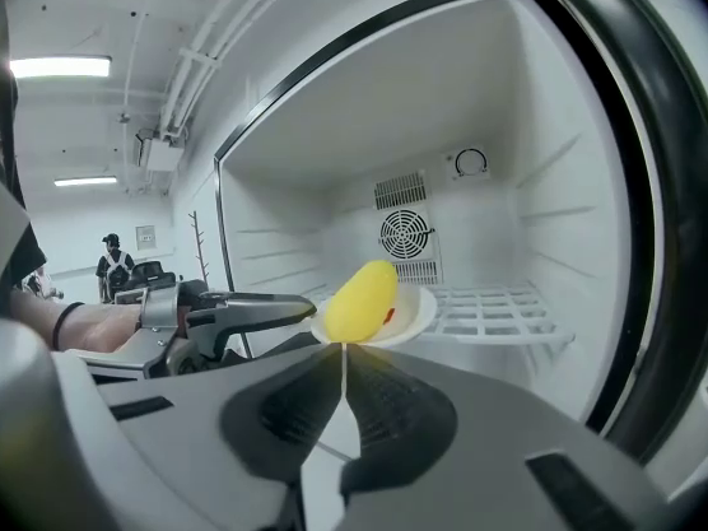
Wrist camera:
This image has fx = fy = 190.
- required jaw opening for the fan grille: 83 mm
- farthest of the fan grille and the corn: The fan grille
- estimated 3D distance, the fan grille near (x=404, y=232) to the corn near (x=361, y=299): 197 mm
